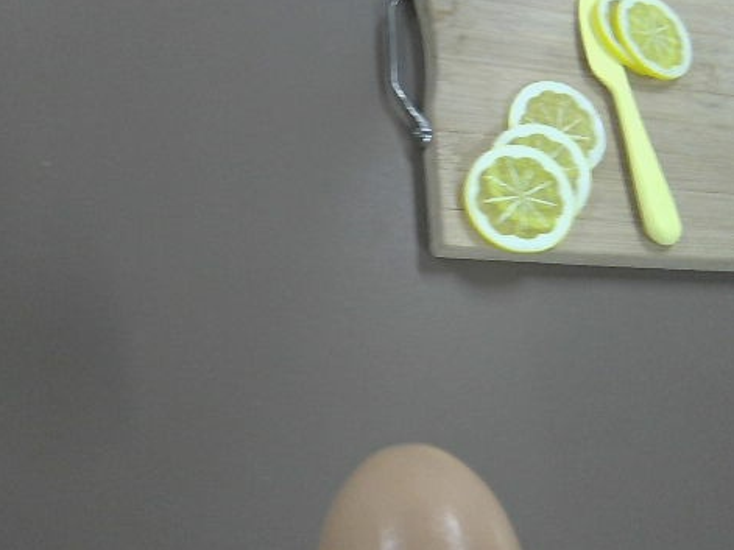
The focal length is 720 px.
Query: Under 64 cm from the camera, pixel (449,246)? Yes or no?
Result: yes
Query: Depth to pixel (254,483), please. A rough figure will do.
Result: 31 cm
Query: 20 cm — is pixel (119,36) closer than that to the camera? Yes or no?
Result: no
